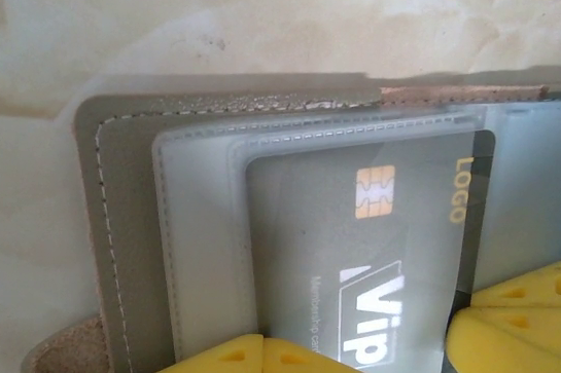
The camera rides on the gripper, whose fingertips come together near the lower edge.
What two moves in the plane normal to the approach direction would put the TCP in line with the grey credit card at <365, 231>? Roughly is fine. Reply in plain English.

Translate 22 millimeters to the right and 29 millimeters up.

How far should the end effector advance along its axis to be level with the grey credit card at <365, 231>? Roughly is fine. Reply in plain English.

Around 7 millimeters forward.

